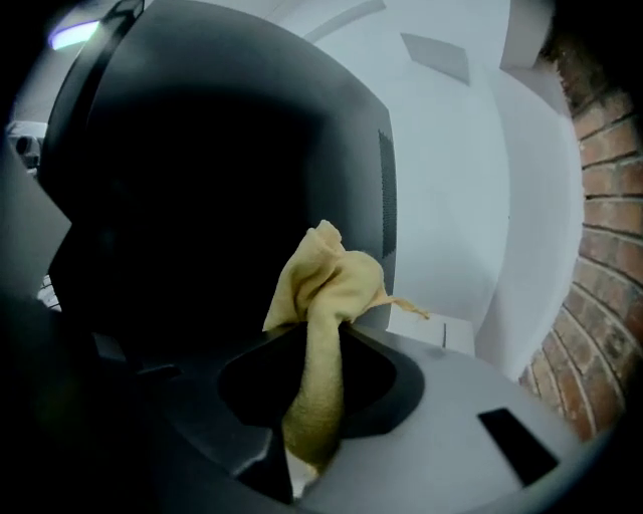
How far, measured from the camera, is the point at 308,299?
0.10 m

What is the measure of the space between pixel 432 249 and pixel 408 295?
0.562ft

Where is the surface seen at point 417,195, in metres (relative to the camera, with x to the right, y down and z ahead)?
(0.294, -0.181, 0.417)

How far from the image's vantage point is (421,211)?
0.42 metres

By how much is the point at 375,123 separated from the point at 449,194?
1.131ft

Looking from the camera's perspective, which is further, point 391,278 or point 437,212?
point 437,212

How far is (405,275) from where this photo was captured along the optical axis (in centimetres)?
46.8

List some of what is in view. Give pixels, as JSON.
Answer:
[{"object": "mini fridge", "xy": [200, 200]}, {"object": "yellow cloth", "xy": [332, 281]}]

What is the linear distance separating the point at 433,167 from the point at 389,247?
0.35m

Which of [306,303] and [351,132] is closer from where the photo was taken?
[306,303]

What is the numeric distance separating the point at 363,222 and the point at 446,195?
38.6 cm

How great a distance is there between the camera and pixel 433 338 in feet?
0.95

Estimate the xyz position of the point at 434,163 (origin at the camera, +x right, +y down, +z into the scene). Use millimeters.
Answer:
(336, -273, 361)

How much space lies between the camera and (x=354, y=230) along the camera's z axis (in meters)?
0.17

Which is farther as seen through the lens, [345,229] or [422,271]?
[422,271]

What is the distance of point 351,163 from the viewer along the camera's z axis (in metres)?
0.15

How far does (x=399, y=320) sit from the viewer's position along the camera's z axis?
1.248 feet

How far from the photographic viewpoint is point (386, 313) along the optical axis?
299 millimetres
